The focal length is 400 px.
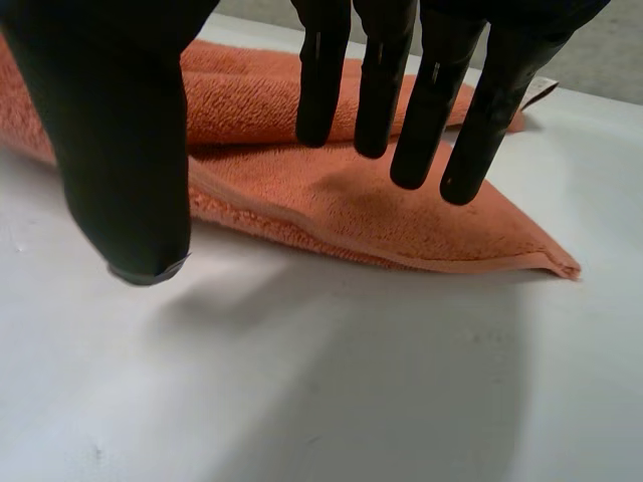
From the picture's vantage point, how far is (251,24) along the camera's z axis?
0.736m

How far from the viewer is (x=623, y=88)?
0.507m

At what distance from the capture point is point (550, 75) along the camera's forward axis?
1.784 ft

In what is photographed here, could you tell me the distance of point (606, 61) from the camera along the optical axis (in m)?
0.505

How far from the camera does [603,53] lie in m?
0.503

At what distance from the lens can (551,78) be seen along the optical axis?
544mm

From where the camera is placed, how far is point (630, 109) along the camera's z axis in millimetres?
468

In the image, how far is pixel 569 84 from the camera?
53.7 centimetres
